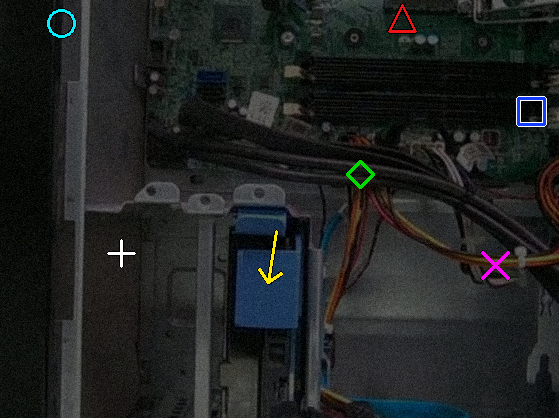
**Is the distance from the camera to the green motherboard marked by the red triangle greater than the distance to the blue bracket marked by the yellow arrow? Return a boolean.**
true

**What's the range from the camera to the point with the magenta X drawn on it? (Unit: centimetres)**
24.0 centimetres

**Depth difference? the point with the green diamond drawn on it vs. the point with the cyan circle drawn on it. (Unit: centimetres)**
8.4 centimetres

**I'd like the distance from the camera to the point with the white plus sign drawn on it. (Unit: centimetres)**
30.4 centimetres

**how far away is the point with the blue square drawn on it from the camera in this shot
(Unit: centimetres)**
31.5 centimetres

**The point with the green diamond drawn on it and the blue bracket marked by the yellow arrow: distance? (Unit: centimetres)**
9.3 centimetres

